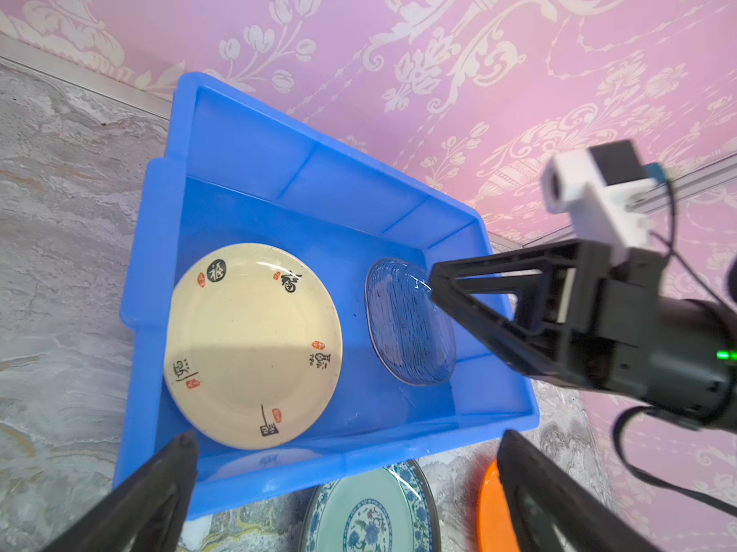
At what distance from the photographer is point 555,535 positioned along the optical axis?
0.271ft

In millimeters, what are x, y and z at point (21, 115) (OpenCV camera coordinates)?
(-253, -109, 206)

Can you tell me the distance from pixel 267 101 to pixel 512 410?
41.2 centimetres

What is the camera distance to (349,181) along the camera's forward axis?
1.011ft

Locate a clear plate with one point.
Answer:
(409,324)

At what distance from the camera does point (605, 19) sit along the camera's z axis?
0.318 metres

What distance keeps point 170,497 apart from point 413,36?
358 millimetres

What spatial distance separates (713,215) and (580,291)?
0.701 m

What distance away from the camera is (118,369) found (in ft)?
0.647

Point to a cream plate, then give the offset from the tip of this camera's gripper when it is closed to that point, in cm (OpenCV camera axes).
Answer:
[253, 344], offset (-8.9, 0.3, 15.4)

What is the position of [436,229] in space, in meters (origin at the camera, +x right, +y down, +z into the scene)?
(0.089, -0.059, 0.423)

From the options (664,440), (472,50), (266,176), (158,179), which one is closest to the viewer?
(158,179)

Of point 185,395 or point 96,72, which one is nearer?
point 185,395

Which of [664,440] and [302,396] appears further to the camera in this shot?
[664,440]

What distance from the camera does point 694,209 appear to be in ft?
2.060

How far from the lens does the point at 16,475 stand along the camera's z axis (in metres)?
0.154

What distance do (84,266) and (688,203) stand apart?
36.45 inches

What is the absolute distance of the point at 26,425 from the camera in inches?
6.40

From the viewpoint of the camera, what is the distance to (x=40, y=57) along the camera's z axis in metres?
0.233
